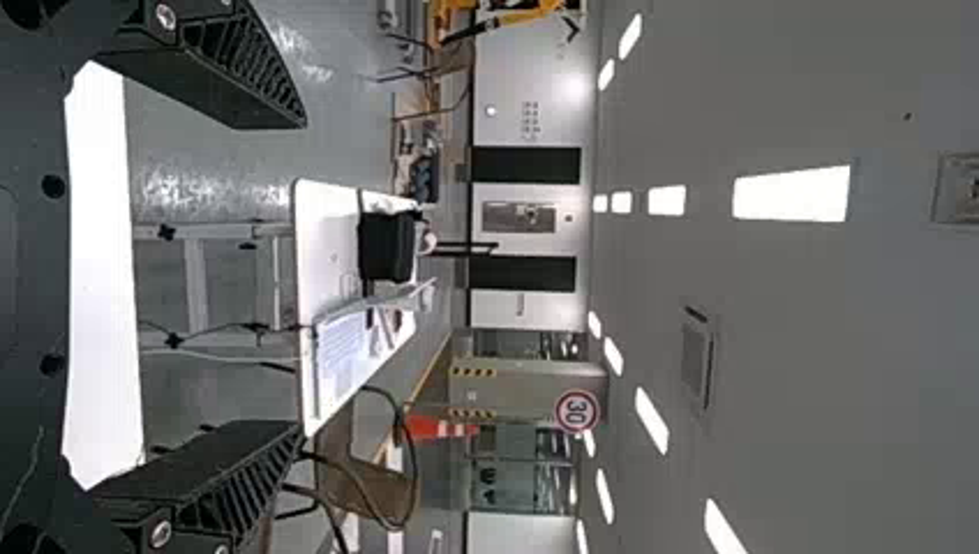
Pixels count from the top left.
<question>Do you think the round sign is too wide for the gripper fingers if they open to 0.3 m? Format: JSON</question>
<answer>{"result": true}</answer>
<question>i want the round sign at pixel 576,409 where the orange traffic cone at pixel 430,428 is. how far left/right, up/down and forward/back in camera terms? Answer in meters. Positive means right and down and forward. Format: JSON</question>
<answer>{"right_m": -1.48, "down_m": 0.09, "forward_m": -0.33}</answer>
